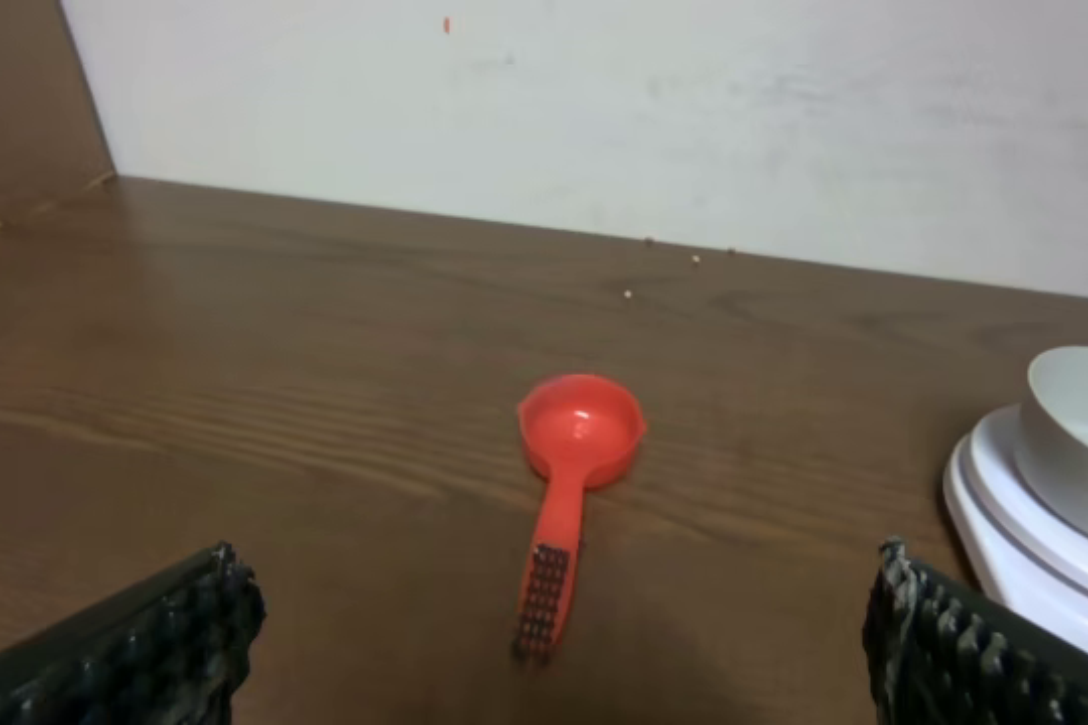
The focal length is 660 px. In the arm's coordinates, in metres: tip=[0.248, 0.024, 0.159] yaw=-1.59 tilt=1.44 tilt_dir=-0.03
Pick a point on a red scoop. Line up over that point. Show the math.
Red scoop: at (583, 415)
Spot straight below the gripper: below the picture
Offset right in the picture ≈ 0.019 m
Offset up in the picture ≈ 0.226 m
Picture right, in the arm's axes = (cos(yaw), sin(yaw)) = (cos(-1.59), sin(-1.59)) = (-0.019, -1.000)
Picture up, in the arm's axes = (-sin(yaw), cos(yaw)) = (1.000, -0.019)
Move = offset right * picture right + offset up * picture up = 0.019 * (-0.019, -1.000) + 0.226 * (1.000, -0.019) = (0.226, -0.023) m
Target = tip + move = (0.248, 0.024) + (0.226, -0.023) = (0.474, 0.001) m
Length of the move = sqrt(0.226^2 + (-0.023)^2) = 0.227 m
Lined up already (within 0.02 m)? 0.227 >= 0.02, so no
